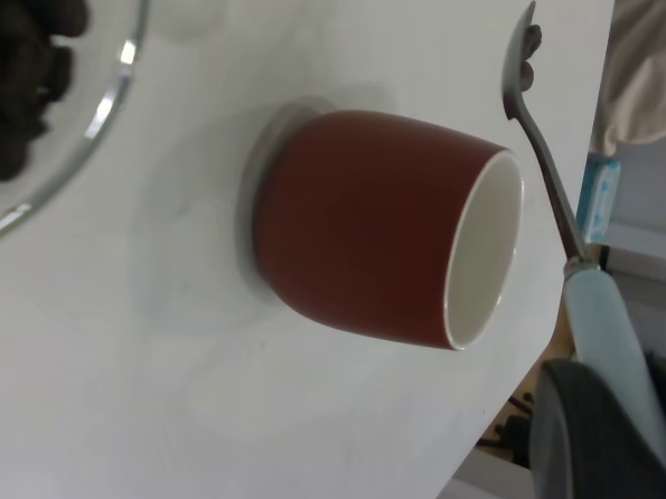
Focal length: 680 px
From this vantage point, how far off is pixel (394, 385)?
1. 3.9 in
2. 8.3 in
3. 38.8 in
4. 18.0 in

4. 18.0 in

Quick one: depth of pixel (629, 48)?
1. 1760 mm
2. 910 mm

2. 910 mm

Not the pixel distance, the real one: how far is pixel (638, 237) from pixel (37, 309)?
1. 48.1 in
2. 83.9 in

1. 48.1 in

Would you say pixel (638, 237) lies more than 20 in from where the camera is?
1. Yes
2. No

1. Yes

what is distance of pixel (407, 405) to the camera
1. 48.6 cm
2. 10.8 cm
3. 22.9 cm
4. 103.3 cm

1. 48.6 cm

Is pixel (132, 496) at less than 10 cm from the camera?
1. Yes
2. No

2. No

